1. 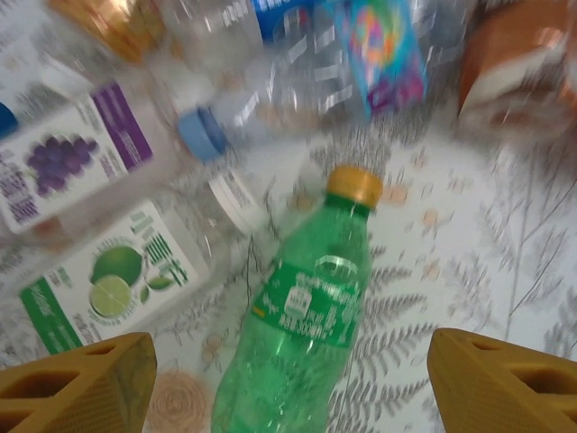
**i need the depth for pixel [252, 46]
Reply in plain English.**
It's about 21 cm away.

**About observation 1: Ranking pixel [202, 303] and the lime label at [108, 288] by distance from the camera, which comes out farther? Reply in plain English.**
The more distant is pixel [202, 303].

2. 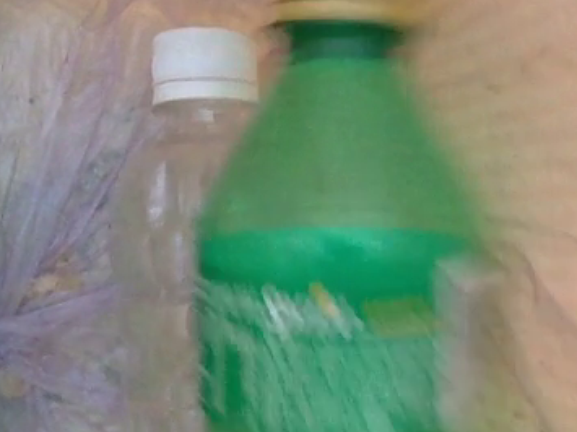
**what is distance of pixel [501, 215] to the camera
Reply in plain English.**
I'd say 13 cm.

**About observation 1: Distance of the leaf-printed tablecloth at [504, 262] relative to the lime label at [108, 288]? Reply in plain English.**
About 23 cm.

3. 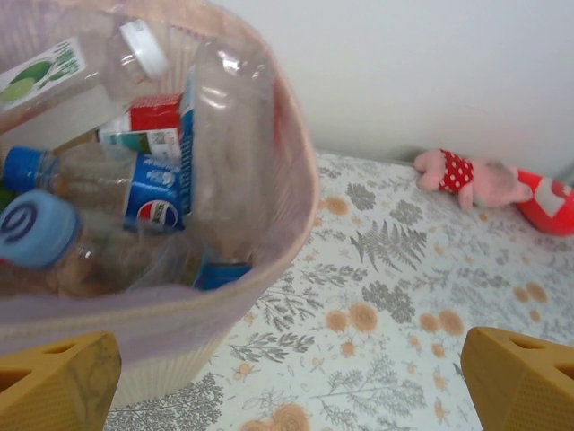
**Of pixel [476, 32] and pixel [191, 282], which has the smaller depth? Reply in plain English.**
Closer: pixel [191, 282]

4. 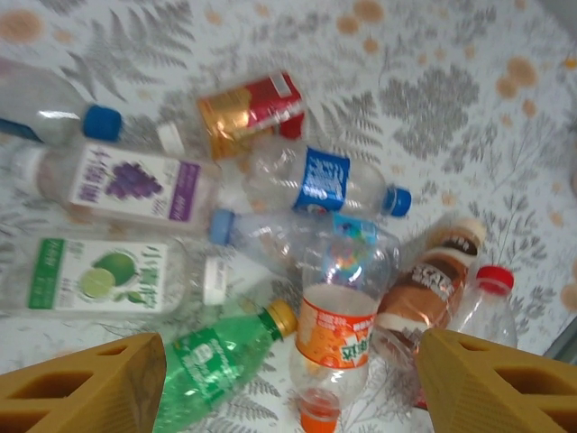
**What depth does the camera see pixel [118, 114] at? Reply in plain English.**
Looks like 31 cm.

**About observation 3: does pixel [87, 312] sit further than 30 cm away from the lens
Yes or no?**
no

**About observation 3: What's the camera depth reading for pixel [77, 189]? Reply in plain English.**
Close to 23 cm.

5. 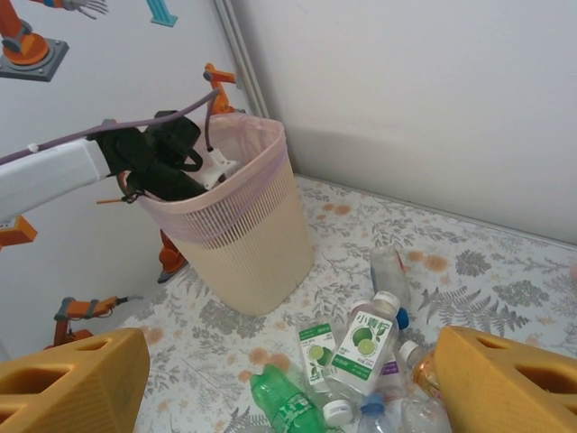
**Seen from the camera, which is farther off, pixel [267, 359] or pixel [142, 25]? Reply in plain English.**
Pixel [142, 25].

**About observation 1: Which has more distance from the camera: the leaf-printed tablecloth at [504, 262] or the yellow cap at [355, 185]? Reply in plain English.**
The leaf-printed tablecloth, I'd say.

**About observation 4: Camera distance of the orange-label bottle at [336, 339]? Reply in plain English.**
25 cm, roughly.

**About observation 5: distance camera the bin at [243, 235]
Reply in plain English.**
It's about 56 cm away.

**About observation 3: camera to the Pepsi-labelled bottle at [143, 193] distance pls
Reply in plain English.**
About 24 cm from the camera.

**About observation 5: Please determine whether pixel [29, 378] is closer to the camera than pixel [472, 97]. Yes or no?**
yes

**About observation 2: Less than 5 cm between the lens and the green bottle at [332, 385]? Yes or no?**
no

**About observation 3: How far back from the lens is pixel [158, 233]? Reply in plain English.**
Depth: 23 cm.

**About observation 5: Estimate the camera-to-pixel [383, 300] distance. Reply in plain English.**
About 53 cm from the camera.

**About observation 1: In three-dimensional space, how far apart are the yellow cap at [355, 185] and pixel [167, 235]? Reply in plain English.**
My estimate is 10 cm.

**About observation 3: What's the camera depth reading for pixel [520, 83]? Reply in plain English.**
About 65 cm from the camera.

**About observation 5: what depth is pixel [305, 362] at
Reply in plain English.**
Close to 53 cm.

